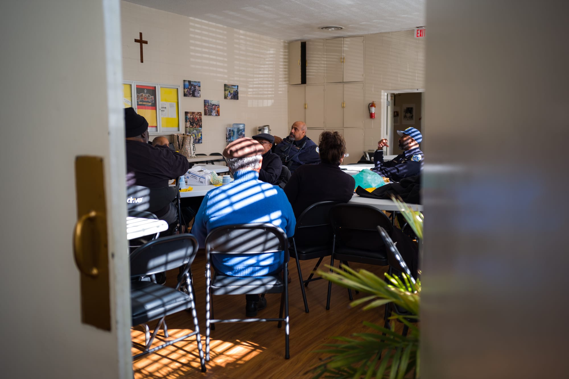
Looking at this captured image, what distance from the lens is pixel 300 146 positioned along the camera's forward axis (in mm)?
5965

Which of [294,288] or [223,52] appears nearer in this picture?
[294,288]

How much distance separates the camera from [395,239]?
302 cm

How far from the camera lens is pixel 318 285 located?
12.8 ft

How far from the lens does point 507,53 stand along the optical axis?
2.97 feet

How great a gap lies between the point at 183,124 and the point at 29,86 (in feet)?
23.6

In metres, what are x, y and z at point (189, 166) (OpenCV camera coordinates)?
(-1.25, -0.31, 6.13)

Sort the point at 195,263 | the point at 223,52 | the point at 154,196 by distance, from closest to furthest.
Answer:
the point at 154,196
the point at 195,263
the point at 223,52

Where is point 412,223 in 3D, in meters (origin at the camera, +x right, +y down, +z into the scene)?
(0.44, 0.12, 1.58)

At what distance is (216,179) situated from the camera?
14.1 ft

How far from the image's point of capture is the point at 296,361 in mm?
2582

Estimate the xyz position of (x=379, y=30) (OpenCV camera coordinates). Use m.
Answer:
(1.87, -3.14, 9.12)

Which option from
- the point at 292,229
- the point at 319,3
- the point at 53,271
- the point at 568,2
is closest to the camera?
the point at 568,2

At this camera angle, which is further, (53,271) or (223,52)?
(223,52)

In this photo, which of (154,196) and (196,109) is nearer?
(154,196)

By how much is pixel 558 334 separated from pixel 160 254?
69.5 inches

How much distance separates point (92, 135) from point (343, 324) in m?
2.45

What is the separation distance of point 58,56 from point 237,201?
1.63 metres

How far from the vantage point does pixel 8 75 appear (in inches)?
47.2

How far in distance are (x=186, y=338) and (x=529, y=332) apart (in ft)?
6.94

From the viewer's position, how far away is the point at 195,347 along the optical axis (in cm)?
280

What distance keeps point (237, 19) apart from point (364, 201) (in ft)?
19.0

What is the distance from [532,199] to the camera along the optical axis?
3.03 ft
